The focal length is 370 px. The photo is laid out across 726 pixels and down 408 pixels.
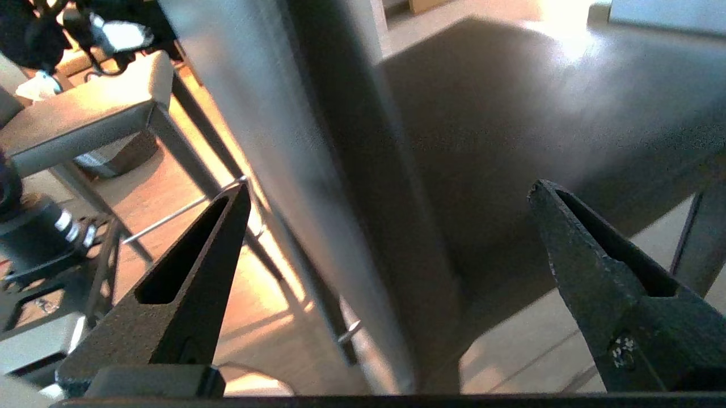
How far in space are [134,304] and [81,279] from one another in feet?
1.703

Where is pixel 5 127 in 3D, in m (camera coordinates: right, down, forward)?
(-0.780, -0.175, 0.782)

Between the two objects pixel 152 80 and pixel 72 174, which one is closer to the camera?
pixel 152 80

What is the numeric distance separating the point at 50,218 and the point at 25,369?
0.648 feet

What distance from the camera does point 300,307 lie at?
93.3 centimetres

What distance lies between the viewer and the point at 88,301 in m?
0.437

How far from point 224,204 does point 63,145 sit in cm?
77.2

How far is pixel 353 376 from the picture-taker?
0.764 metres

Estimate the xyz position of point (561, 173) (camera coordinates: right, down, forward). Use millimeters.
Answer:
(147, -25, 273)

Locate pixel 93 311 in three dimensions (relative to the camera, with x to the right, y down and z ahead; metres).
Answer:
(-0.323, 0.124, 0.428)

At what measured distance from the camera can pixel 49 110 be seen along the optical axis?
78.4cm

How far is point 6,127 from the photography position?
0.775 meters

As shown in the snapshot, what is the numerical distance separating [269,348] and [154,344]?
2.903 ft

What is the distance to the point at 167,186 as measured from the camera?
1620 mm

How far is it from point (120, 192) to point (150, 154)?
292mm

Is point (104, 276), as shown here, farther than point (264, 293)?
No

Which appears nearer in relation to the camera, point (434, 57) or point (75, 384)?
point (75, 384)

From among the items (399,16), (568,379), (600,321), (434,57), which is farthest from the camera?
(399,16)

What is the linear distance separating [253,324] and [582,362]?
739mm

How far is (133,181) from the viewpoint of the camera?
1.763 metres

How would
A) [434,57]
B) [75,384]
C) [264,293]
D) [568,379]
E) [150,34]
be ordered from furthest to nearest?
[264,293]
[568,379]
[434,57]
[150,34]
[75,384]

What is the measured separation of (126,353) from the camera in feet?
0.204

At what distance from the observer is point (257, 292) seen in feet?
3.304
